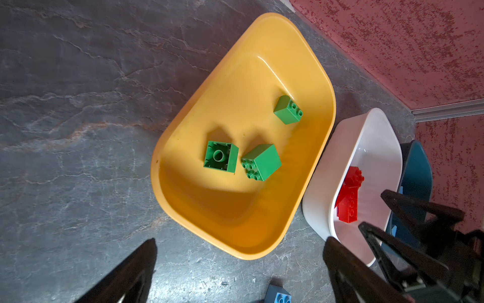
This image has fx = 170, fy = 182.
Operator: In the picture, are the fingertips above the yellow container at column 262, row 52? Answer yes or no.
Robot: no
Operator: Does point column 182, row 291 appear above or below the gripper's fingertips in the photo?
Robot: below
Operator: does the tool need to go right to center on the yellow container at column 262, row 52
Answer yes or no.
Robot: yes
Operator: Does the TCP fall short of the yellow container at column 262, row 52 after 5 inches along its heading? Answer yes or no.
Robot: yes
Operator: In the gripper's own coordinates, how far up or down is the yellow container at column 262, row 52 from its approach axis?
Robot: 3.7 inches up
